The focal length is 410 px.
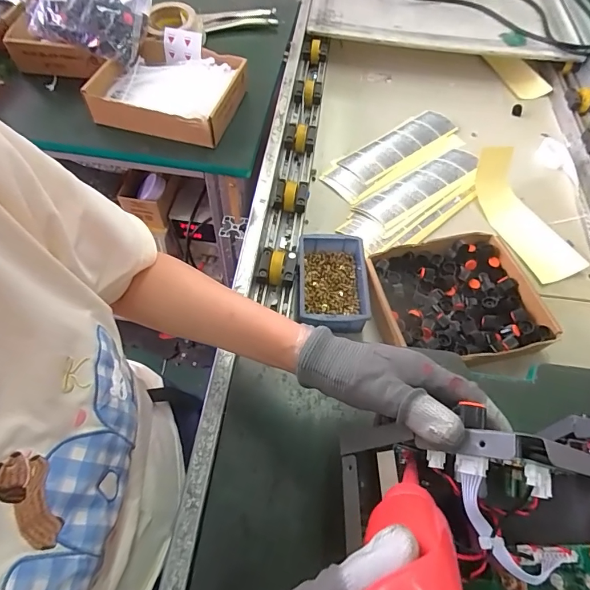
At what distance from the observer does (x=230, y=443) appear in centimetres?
41.1

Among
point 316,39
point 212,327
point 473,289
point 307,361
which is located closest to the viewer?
point 307,361

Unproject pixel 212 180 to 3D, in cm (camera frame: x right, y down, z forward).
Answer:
(-14.0, -19.5, 69.8)

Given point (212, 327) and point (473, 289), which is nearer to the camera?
point (212, 327)

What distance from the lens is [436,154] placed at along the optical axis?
2.635 ft

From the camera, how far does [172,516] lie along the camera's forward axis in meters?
0.430

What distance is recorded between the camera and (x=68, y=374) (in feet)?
0.878

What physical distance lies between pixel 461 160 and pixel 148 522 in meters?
0.771

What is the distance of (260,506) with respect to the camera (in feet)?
1.259

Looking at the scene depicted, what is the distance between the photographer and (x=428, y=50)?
0.934 meters

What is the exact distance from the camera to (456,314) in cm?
58.6

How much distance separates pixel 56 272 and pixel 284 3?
37.82 inches

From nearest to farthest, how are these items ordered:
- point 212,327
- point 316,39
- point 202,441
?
point 212,327
point 202,441
point 316,39

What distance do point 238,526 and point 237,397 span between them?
0.388ft

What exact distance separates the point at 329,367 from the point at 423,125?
0.725m

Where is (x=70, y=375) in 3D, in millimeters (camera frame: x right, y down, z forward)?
(-147, 53, 268)

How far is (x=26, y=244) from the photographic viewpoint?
0.254 meters

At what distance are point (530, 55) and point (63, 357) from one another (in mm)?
1105

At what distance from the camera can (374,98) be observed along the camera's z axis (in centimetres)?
93.6

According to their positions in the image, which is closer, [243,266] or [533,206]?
[243,266]

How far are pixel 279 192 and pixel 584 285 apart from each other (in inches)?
19.70

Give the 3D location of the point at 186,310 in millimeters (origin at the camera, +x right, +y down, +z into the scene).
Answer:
(-97, 14, 369)

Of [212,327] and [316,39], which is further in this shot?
[316,39]
